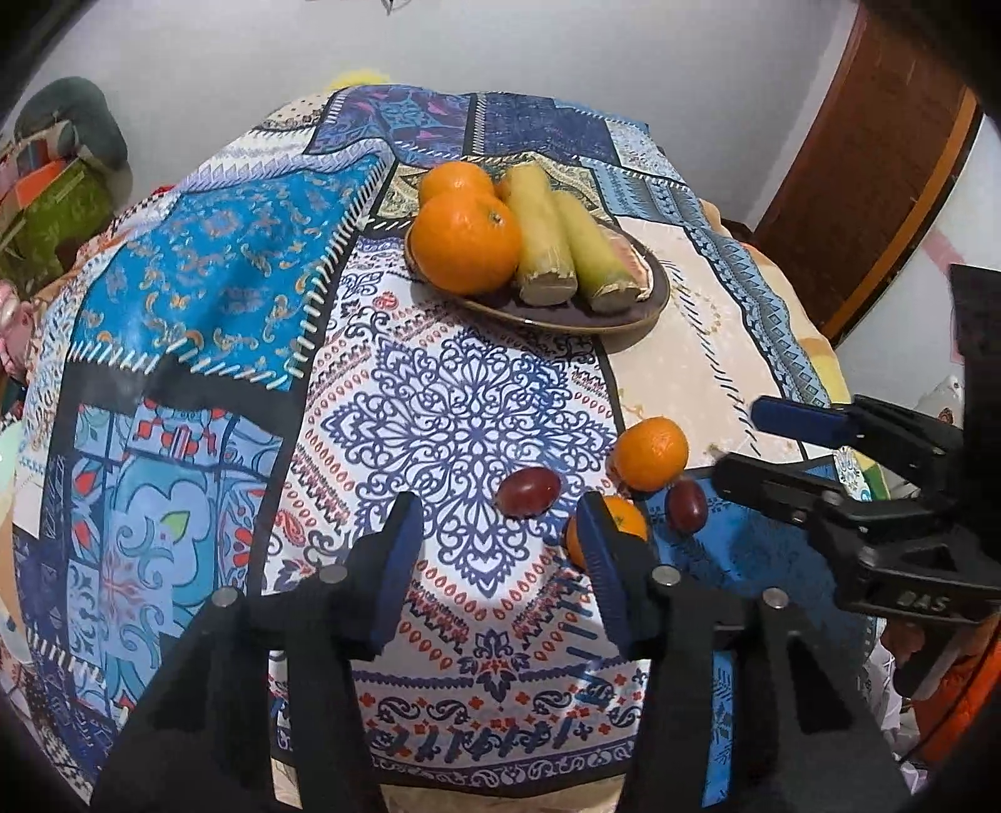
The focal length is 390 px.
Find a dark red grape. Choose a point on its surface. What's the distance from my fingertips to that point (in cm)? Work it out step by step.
Where the fingertips would meet: at (501, 504), depth ≈ 13.1 cm
Dark red grape: at (526, 492), depth ≈ 15.6 cm
Ahead = object depth − fingertip depth = 15.6 − 13.1 = 2.5 cm
Right of the fingertips ≈ 1.0 cm
Down from the fingertips ≈ 0.2 cm
Total distance = √(ahead² + right² + down²) = √(2.5² + 1.0² + 0.2²) = 2.7 cm
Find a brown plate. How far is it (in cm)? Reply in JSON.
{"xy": [651, 269], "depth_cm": 26.6}
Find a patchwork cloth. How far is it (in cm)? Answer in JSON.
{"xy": [244, 371], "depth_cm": 17.5}
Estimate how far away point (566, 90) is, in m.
1.025
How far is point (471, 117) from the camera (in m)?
0.438
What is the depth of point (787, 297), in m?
0.349
